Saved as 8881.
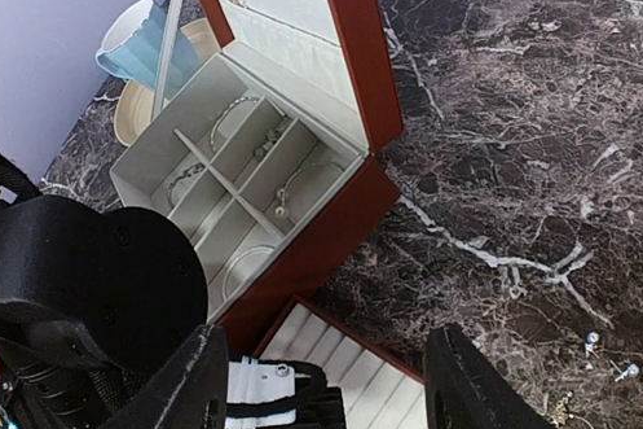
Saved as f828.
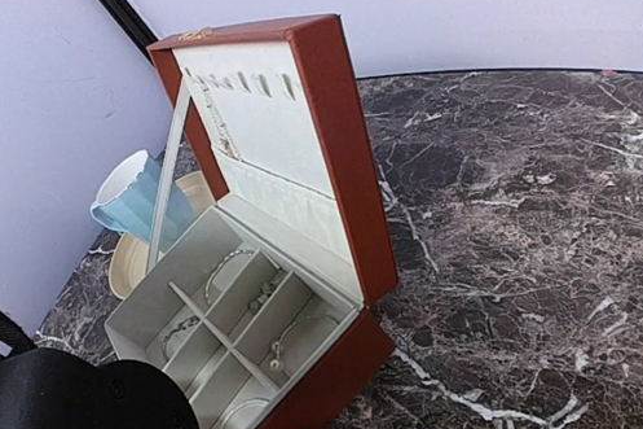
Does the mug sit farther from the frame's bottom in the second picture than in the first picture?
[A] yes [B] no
[B] no
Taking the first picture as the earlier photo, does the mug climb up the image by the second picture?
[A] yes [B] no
[B] no
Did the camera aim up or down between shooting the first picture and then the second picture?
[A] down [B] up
[B] up
